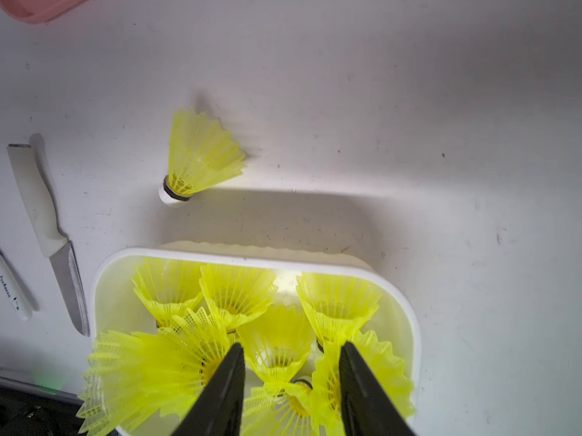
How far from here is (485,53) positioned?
0.604ft

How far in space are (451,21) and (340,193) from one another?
0.143 m

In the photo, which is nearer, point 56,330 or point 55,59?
point 55,59

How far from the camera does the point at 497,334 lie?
8.37 inches

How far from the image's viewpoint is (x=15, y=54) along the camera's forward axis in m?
0.236

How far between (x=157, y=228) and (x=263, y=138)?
0.135 m

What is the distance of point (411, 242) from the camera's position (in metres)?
0.210

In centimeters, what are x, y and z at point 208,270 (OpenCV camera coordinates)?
(-6.3, 3.7, 18.5)

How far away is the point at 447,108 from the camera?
0.193 meters

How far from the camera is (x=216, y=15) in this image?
205mm

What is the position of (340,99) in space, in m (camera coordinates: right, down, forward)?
(0.040, -0.091, 0.202)

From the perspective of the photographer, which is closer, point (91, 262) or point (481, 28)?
point (481, 28)

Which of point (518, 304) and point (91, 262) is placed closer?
point (518, 304)

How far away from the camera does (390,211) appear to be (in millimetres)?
209

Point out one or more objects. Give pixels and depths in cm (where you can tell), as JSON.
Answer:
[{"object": "white spoon handle", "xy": [11, 289], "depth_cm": 26.6}, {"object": "white storage box", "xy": [242, 257]}]

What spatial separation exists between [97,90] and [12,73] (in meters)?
0.099

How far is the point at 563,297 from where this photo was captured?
0.201 meters

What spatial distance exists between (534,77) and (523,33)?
0.031m
